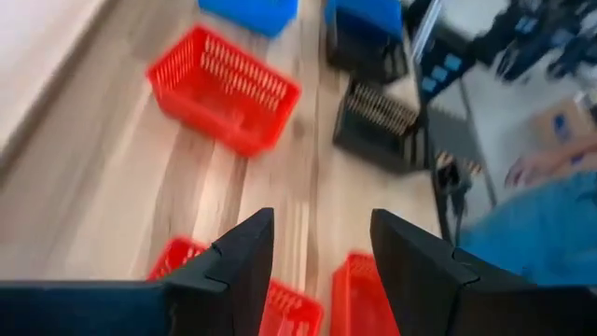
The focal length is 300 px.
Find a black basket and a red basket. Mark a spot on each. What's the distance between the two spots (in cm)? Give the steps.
Black basket: at (380, 133), depth ~ 50.9 cm
Red basket: at (218, 90), depth ~ 40.3 cm
Offset across the image ~ 24.7 cm
Depth offset = 50.9 - 40.3 = 10.6 cm
Distance = sqrt(offset across the image**2 + depth offset**2) = sqrt(24.7**2 + 10.6**2) = 26.9 cm
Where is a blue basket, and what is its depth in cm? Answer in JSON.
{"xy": [264, 15], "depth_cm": 45.8}
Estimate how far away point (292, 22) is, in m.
0.536
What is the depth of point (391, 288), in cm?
9.0
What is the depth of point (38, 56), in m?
0.278
